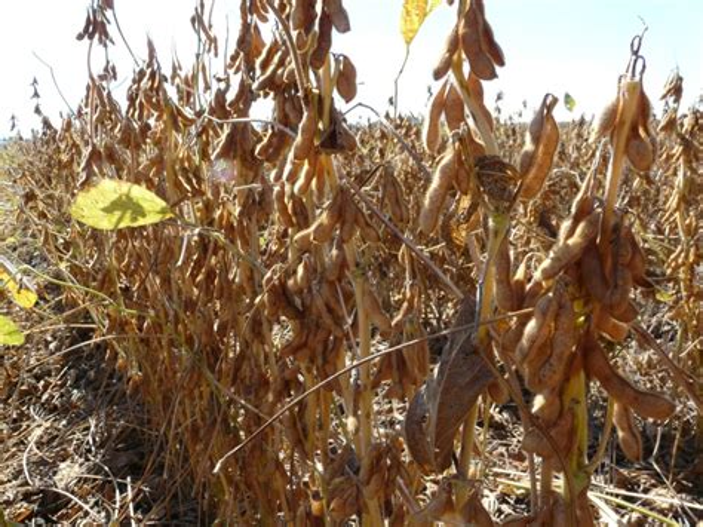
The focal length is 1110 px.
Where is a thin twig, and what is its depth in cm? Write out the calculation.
Pixel: (349, 370)
Endpoints: (212, 471), (530, 308)
Apparent size = √((530 - 212)² + (471 - 308)²) = 357 px
Actual size ≈ 17.2 cm
Depth = focal length · actual size / apparent size = 1110 · 17.2 / 357 = 53.5 cm
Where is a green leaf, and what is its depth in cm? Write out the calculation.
Pixel: (119, 207)
Endpoints: (73, 205), (168, 207)
Apparent size = √((168 - 73)² + (207 - 205)²) = 95 px
Actual size ≈ 6.3 cm
Depth = focal length · actual size / apparent size = 1110 · 6.3 / 95 = 73.6 cm
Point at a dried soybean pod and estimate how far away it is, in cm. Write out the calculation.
Pixel: (539, 149)
Endpoints: (528, 198), (550, 94)
Apparent size = √((550 - 528)² + (198 - 94)²) = 106 px
Actual size ≈ 4.8 cm
Depth = focal length · actual size / apparent size = 1110 · 4.8 / 106 = 50.3 cm
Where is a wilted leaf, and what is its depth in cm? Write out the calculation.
Pixel: (447, 397)
Endpoints: (421, 466), (475, 302)
Apparent size = √((475 - 421)² + (466 - 302)²) = 173 px
Actual size ≈ 8.4 cm
Depth = focal length · actual size / apparent size = 1110 · 8.4 / 173 = 53.9 cm
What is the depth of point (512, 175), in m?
0.516
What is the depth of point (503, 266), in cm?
51.0
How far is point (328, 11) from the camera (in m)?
0.615
